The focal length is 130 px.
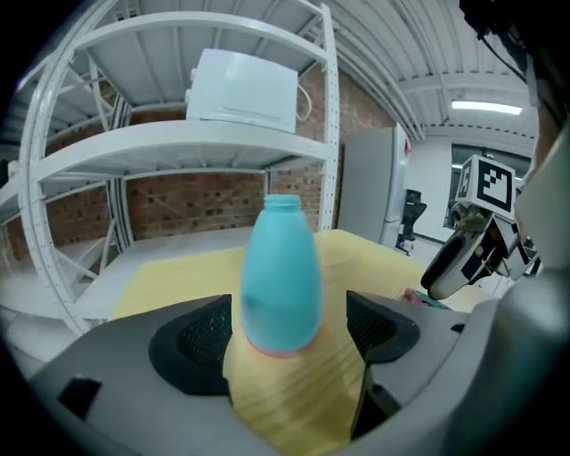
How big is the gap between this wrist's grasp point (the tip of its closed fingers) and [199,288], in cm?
18.7

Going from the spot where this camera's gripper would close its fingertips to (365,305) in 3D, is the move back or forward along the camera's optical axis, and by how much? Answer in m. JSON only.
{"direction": "back", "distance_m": 0.043}

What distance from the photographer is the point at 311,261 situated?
103 millimetres

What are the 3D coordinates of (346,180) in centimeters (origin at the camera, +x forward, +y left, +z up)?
(131.1, -58.5, 51.2)

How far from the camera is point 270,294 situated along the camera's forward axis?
0.094 m

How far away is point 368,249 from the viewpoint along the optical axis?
34.6cm

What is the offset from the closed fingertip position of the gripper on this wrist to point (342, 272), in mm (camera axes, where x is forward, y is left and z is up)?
(143, -96, -34)

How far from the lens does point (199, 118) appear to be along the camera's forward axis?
0.224 meters

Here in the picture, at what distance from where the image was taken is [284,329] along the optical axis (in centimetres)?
9.7

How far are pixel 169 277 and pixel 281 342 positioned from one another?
0.817ft

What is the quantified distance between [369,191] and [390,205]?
0.234 metres

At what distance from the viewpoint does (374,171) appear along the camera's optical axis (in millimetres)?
1039

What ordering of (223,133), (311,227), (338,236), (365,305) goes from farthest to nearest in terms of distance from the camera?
(311,227) → (338,236) → (223,133) → (365,305)

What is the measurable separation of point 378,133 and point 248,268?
145.2 cm

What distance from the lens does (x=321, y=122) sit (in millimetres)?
1114

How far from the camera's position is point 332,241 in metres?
0.401

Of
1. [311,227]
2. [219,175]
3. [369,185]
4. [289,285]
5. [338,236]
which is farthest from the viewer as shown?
[311,227]

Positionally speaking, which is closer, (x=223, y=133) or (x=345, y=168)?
(x=223, y=133)

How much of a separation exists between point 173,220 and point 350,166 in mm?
1584

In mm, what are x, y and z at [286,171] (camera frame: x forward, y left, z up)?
(1077, 31, 483)

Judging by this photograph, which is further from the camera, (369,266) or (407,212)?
(407,212)

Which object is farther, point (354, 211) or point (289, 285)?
point (354, 211)

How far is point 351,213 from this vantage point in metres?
1.321

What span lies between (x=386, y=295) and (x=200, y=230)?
3.406ft

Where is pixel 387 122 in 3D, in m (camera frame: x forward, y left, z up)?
(1.747, -1.781, 1.948)

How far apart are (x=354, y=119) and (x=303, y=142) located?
168.8 centimetres

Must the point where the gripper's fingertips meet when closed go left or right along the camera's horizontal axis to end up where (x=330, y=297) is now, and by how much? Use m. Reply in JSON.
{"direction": "right", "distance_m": 0.055}
